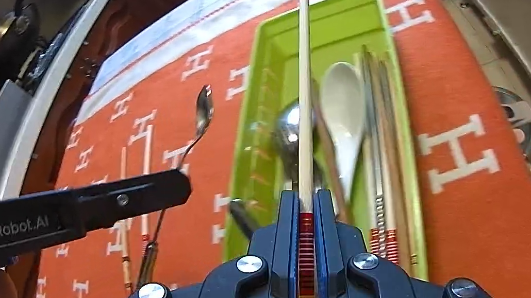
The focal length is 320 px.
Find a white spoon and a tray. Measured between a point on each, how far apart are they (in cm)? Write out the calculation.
White spoon: pixel (341, 85), depth ≈ 23.9 cm
Tray: pixel (350, 20), depth ≈ 28.6 cm
Gap in the image plane ≈ 7.0 cm
Depth gap = 28.6 - 23.9 = 4.7 cm
Distance = √(gap in the image plane² + depth gap²) = √(7.0² + 4.7²) = 8.4 cm
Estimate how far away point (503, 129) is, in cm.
18.9
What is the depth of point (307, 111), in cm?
14.3
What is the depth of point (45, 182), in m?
0.506
